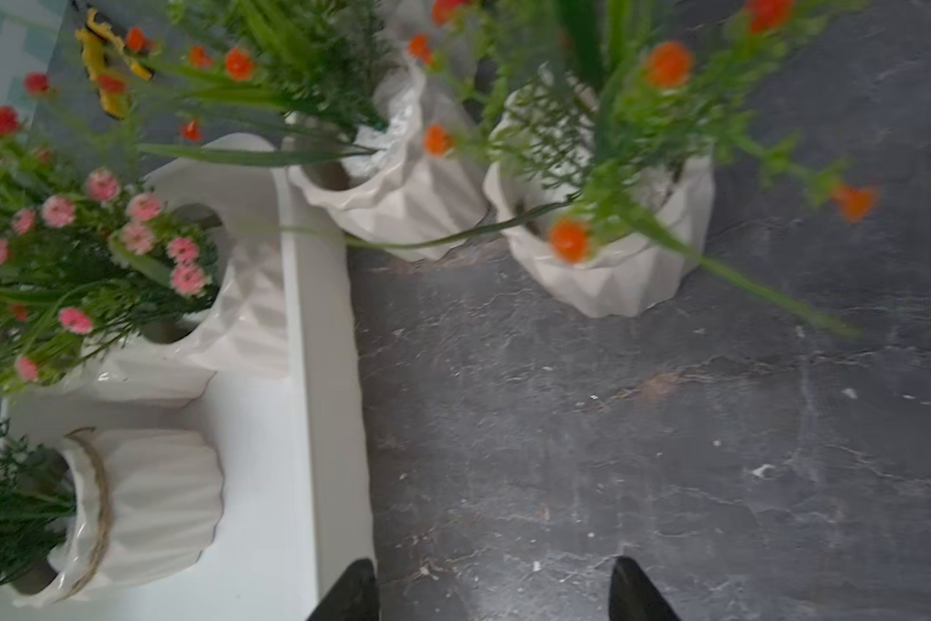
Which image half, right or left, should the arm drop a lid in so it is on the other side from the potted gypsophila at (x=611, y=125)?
left
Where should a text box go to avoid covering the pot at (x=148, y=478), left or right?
right
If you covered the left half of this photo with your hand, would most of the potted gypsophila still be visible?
yes
